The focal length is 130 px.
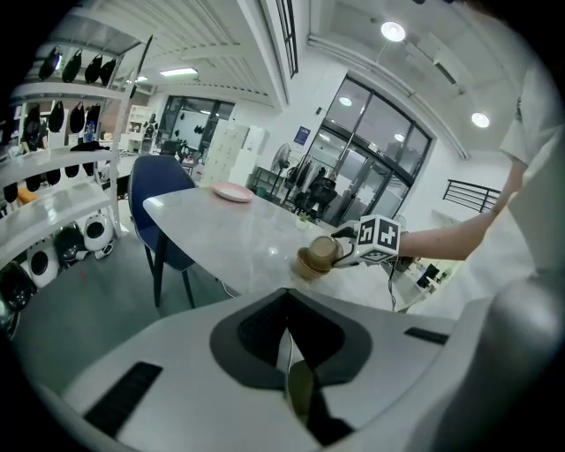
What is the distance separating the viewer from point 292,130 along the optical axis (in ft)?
10.233

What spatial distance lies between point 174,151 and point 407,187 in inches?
271.10

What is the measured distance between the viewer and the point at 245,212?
0.613m

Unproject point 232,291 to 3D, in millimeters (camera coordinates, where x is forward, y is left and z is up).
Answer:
(985, 431, -539)

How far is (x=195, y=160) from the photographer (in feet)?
10.585

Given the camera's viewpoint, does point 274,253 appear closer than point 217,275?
No

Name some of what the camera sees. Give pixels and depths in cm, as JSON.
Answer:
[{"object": "blue chair", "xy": [163, 191], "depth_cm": 56.9}]

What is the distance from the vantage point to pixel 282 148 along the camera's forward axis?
8.169 ft

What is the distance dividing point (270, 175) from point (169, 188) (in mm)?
3135

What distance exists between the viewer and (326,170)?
3.402 m

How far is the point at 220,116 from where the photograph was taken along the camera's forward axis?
3301 mm

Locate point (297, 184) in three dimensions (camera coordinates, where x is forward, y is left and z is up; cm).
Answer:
(347.5, -33.2, 109.2)

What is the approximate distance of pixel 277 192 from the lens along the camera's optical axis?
375.5 centimetres

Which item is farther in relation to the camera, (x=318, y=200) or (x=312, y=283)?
(x=318, y=200)

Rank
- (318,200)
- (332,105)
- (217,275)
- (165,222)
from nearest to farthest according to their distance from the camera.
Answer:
(217,275), (165,222), (318,200), (332,105)

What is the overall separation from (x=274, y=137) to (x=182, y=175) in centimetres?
326.7

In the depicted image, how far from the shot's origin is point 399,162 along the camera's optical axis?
3.258 meters

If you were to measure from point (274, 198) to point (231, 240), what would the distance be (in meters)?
3.480
